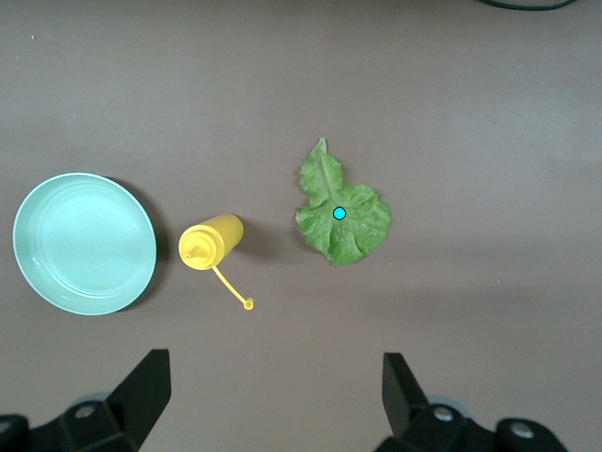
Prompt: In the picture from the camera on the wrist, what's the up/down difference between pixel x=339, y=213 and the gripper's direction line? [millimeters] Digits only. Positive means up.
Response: 39

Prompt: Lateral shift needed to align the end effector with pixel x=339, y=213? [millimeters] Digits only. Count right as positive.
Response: 64

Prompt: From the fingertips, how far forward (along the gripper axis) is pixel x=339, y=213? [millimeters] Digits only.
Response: 339

